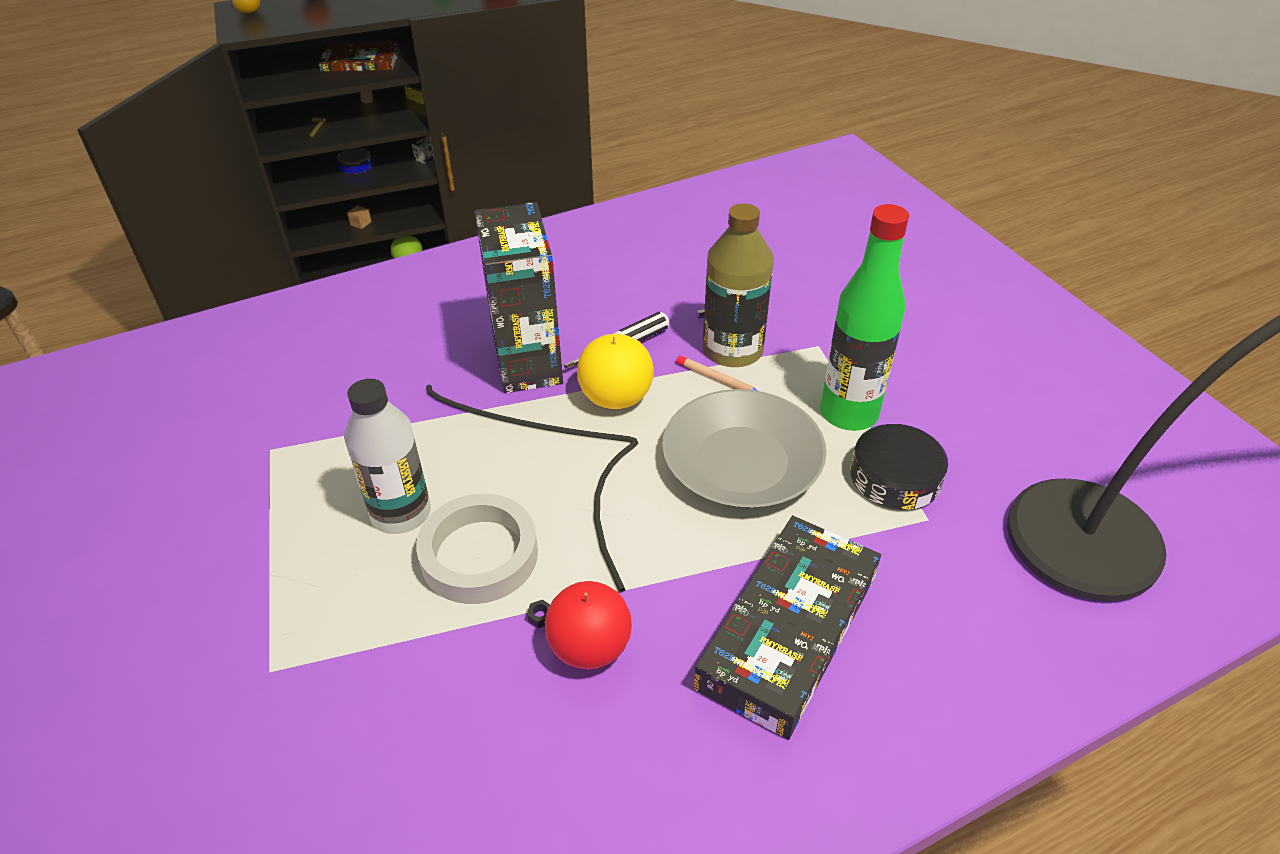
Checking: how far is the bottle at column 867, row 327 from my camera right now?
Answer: 851 millimeters
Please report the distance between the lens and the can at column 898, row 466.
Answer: 861 millimeters
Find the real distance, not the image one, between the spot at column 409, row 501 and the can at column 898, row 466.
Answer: 440 millimeters
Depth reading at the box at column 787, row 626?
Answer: 742 millimeters
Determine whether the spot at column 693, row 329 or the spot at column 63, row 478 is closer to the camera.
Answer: the spot at column 63, row 478
